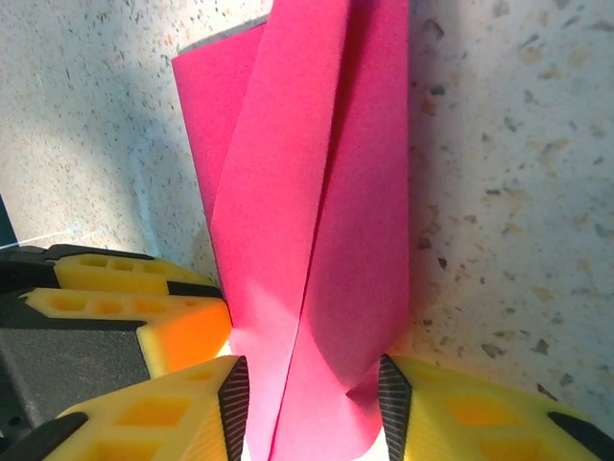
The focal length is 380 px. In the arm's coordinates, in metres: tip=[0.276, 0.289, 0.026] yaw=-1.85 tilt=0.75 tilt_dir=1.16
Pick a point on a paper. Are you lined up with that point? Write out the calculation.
Paper: at (295, 103)
Where the gripper would land if lowered straight down: (349, 346)
Error right in the picture ≈ -0.017 m
Error up in the picture ≈ 0.063 m
Picture right, in the arm's axes = (cos(yaw), sin(yaw)) = (cos(-1.85), sin(-1.85)) = (-0.276, -0.961)
Picture up, in the arm's axes = (-sin(yaw), cos(yaw)) = (0.961, -0.276)
Move = error right × picture right + error up × picture up = -0.017 × (-0.276, -0.961) + 0.063 × (0.961, -0.276) = (0.065, -0.001) m
New position = tip + move = (0.276, 0.289) + (0.065, -0.001) = (0.341, 0.288) m
Distance to move = √(0.065² + (-0.001)²) = 0.065 m
Lined up (within 0.02 m)? 0.065 ≥ 0.02, so no
